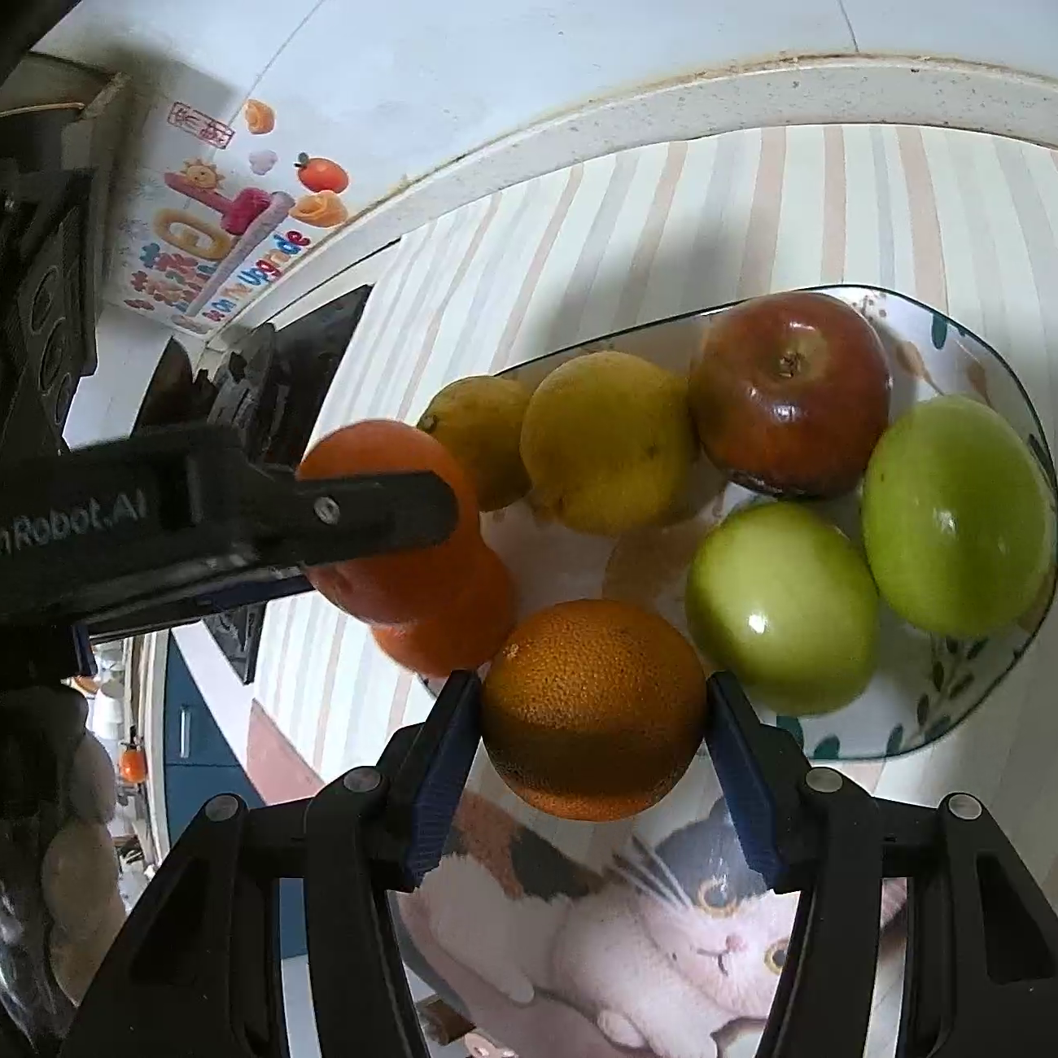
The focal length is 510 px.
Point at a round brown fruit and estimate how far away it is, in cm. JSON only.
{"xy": [596, 692], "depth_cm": 9.5}
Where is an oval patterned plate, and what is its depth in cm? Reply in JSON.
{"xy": [930, 681], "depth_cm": 12.1}
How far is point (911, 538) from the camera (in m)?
0.099
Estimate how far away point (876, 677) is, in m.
0.133
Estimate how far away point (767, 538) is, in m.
0.119
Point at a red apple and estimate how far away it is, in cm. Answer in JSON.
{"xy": [790, 376], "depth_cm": 11.7}
